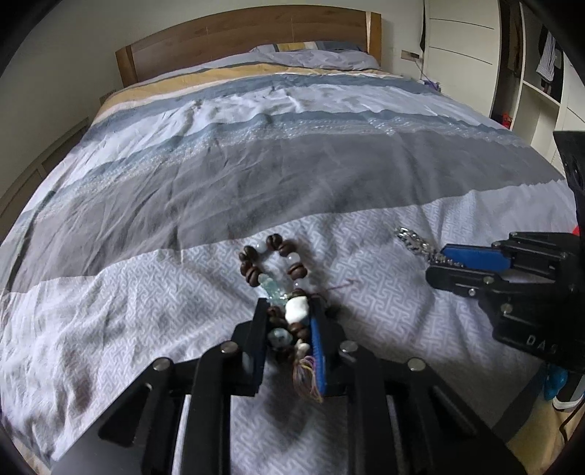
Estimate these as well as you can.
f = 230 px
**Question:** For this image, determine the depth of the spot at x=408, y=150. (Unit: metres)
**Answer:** 0.235 metres or so.

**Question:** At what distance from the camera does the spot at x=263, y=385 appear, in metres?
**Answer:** The camera is 0.089 metres from the spot at x=263, y=385.

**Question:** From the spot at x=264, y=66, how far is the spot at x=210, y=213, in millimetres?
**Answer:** Close to 1075 millimetres.

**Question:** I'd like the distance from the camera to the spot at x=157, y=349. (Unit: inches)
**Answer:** Somewhere near 3.9 inches.

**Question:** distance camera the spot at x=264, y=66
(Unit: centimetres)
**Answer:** Its depth is about 82.9 centimetres.

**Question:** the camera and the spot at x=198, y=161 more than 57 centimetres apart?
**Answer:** No.

